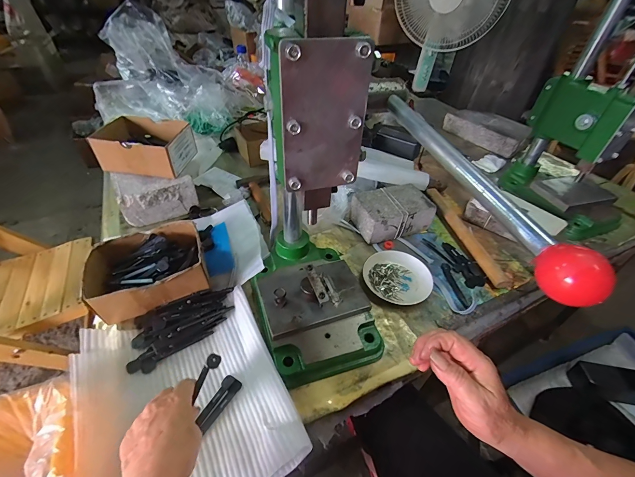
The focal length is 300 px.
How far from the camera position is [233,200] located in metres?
0.661

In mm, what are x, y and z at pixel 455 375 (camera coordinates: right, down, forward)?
(126, 125, 277)

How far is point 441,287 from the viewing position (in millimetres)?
536

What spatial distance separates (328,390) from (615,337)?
736mm

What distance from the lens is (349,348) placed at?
0.408m

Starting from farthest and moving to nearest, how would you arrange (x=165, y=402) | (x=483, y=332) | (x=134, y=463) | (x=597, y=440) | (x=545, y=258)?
1. (x=597, y=440)
2. (x=483, y=332)
3. (x=165, y=402)
4. (x=134, y=463)
5. (x=545, y=258)

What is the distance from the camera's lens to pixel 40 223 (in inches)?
55.26

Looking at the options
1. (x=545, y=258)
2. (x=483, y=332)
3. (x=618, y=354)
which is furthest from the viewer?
(x=618, y=354)

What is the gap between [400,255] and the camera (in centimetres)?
56.8

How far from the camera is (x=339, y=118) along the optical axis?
0.877 ft

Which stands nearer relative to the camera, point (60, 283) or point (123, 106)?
point (60, 283)

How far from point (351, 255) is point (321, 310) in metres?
0.176

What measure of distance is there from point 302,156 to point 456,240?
0.460 metres

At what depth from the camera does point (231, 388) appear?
0.391 m

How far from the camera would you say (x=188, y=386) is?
335mm

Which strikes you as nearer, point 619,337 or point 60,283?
point 619,337

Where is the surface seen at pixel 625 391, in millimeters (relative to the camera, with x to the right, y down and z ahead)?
(615, 305, 604)

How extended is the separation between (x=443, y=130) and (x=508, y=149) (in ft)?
0.764

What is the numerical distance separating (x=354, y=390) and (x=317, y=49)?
385mm

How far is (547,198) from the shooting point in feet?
2.193

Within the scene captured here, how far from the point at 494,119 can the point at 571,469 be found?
3.215 feet

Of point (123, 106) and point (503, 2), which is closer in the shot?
point (123, 106)

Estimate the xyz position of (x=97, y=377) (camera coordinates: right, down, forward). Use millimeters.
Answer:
(-274, 174, 377)
